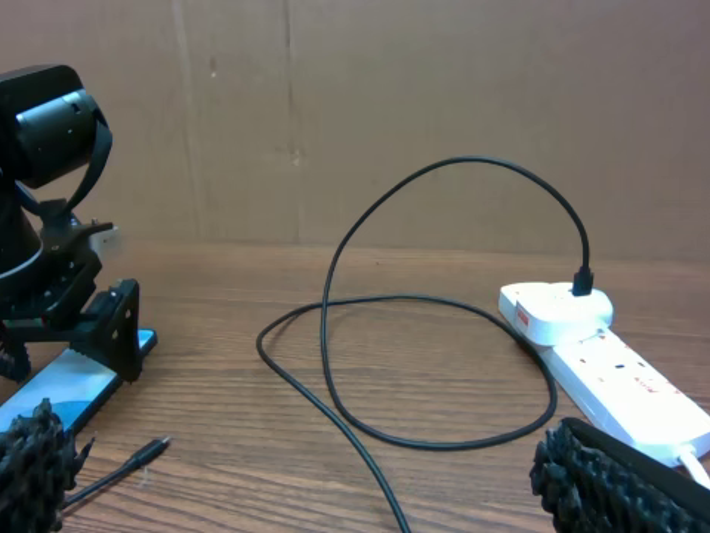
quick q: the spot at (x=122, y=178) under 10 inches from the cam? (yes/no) No
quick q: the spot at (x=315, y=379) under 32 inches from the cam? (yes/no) Yes
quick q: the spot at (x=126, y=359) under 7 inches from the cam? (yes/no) No
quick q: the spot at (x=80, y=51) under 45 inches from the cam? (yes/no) Yes
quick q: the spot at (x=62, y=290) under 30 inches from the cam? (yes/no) Yes
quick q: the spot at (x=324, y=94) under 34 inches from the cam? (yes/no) Yes
